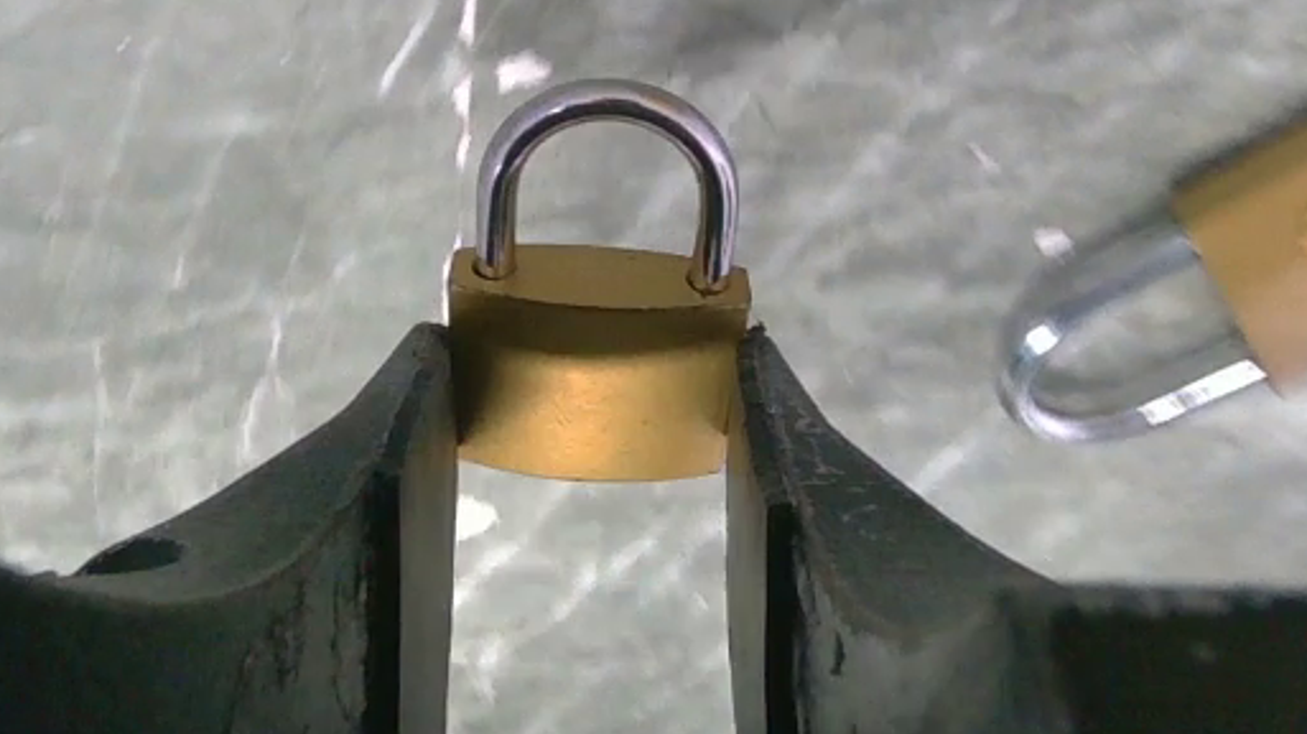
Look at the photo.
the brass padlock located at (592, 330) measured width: 0.037 m
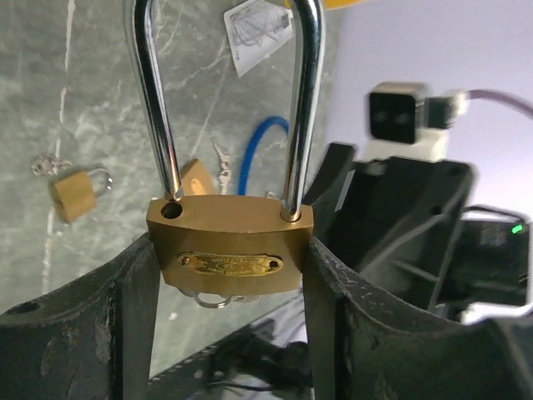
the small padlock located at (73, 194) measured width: 0.035 m
